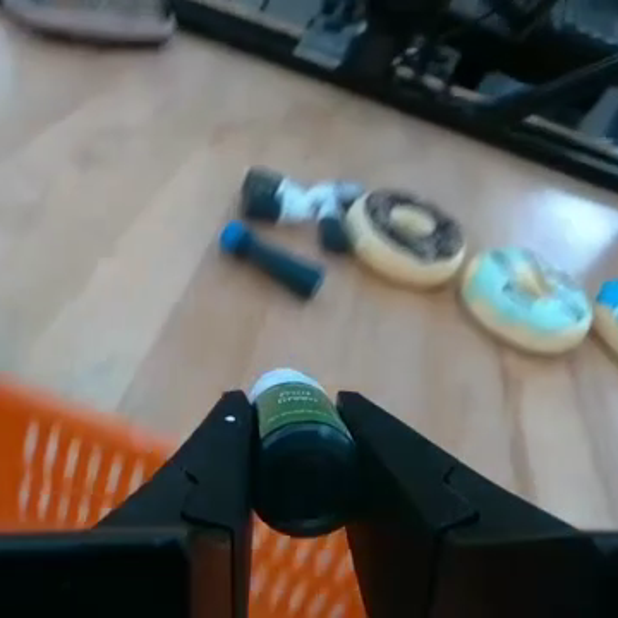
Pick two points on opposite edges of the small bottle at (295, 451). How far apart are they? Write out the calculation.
Real size ≈ 1.5 cm
Opposite edges: (258, 454), (356, 448)
Size in the image = √((356 - 258)² + (454 - 448)²) = 98 px
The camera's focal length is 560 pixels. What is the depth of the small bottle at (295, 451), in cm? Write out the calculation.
Depth = focal length × real size / size in the image = 560 × 1.5 / 98 = 8.6 cm
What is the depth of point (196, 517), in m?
0.061
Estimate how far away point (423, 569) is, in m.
0.062
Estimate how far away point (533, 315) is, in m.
0.330
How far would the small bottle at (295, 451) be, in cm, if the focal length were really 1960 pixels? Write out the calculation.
Depth = focal length × real size / size in the image = 1960 × 1.5 / 98 = 30.0 cm
